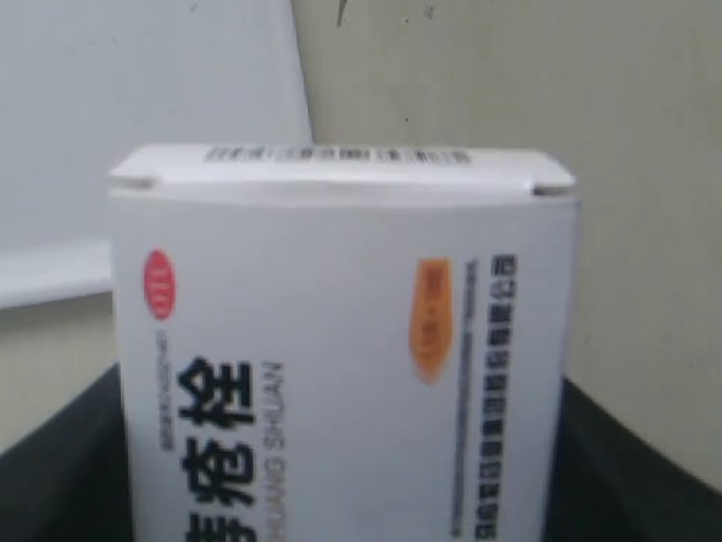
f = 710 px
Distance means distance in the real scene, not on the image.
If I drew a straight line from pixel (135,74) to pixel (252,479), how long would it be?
19.7 cm or so.
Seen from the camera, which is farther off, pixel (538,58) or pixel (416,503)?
Pixel (538,58) is further away.
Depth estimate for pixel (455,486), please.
Its depth is about 10.1 cm.
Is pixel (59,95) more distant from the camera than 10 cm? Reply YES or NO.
YES
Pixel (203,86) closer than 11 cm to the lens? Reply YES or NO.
NO
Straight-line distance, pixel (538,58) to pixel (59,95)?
Roughly 17.8 cm in a straight line.
